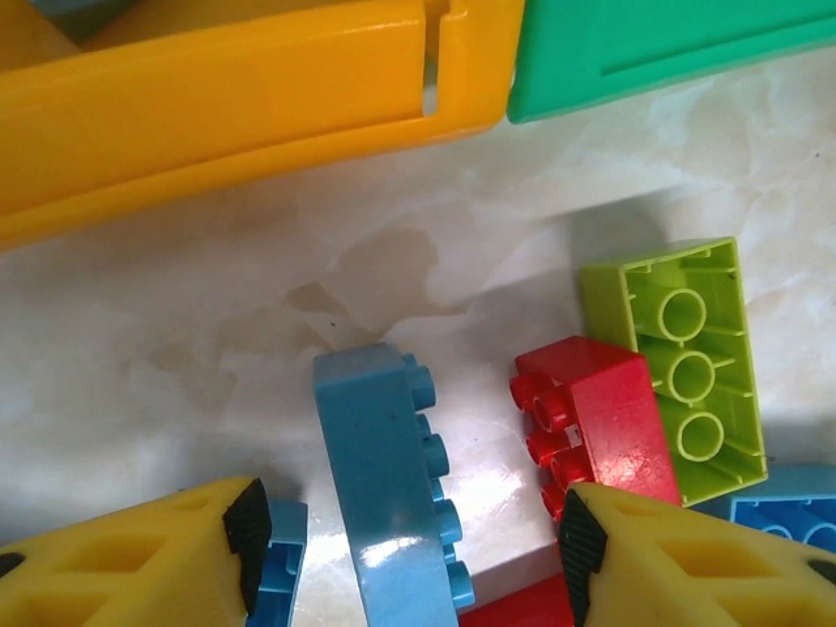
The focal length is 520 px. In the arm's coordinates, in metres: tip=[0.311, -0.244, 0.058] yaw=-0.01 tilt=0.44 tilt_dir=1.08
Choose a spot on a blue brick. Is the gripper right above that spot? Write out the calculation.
Blue brick: pixel (385, 497)
Spot straight below the gripper: (399, 478)
Gap right in the picture ~ -0.003 m
Gap up in the picture ~ -0.004 m
Picture right, in the arm's axes = (cos(yaw), sin(yaw)) = (cos(-0.01), sin(-0.01)) = (1.000, -0.010)
Picture up, in the arm's axes = (-sin(yaw), cos(yaw)) = (0.010, 1.000)
Move = gap right * picture right + gap up * picture up = -0.003 * (1.000, -0.010) + (-0.004) * (0.010, 1.000) = (-0.003, -0.004) m
Goal = tip + move = (0.311, -0.244) + (-0.003, -0.004) = (0.308, -0.248) m
Distance to move = sqrt((-0.003)**2 + (-0.004)**2) = 0.005 m
Lined up (within 0.02 m)? 0.005 < 0.02, so yes
